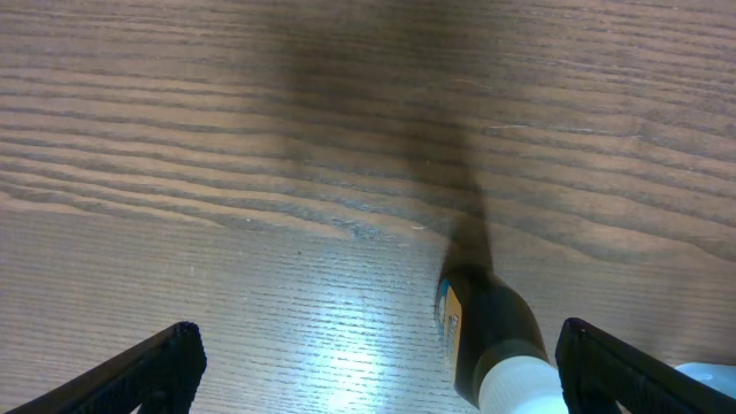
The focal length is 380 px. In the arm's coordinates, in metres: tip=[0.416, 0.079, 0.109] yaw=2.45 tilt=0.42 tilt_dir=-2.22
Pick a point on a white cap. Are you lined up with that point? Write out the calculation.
White cap: at (520, 386)
Where the gripper would land: (373, 258)
Offset right in the picture ≈ 0.042 m
Offset up in the picture ≈ -0.016 m
Picture right, in the arm's axes = (cos(yaw), sin(yaw)) = (cos(2.45), sin(2.45)) = (-0.770, 0.638)
Picture up, in the arm's axes = (-sin(yaw), cos(yaw)) = (-0.638, -0.770)
Move = offset right × picture right + offset up × picture up = 0.042 × (-0.770, 0.638) + (-0.016) × (-0.638, -0.770) = (-0.022, 0.039) m
Target = tip + move = (0.416, 0.079) + (-0.022, 0.039) = (0.394, 0.118) m
Distance to move = √((-0.022)² + 0.039²) = 0.045 m
Lined up (within 0.02 m)? 0.045 ≥ 0.02, so no
